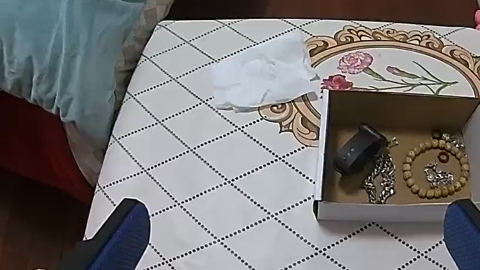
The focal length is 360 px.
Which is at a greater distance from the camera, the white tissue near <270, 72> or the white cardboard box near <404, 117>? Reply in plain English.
Of the white tissue near <270, 72> and the white cardboard box near <404, 117>, the one sitting further away is the white tissue.
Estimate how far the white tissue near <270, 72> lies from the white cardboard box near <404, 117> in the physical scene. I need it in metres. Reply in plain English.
The distance from the white cardboard box near <404, 117> to the white tissue near <270, 72> is 0.176 metres.
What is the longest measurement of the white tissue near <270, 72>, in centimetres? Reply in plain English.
The physical length of the white tissue near <270, 72> comes to roughly 12.9 centimetres.
